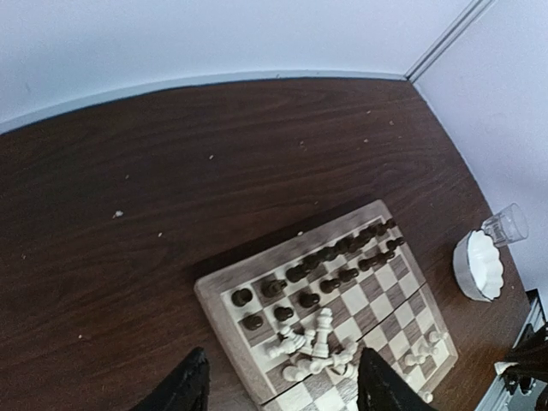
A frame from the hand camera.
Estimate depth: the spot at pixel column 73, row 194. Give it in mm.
It's roughly 276 mm from the lens.
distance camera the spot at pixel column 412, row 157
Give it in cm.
I'd estimate 53.3 cm.
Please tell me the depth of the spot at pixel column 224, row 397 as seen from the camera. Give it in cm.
About 25.7 cm.
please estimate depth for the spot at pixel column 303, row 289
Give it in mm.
Its depth is about 312 mm.
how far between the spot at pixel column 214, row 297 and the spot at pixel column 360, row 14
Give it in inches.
20.9 in
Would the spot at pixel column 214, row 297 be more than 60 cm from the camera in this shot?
No.
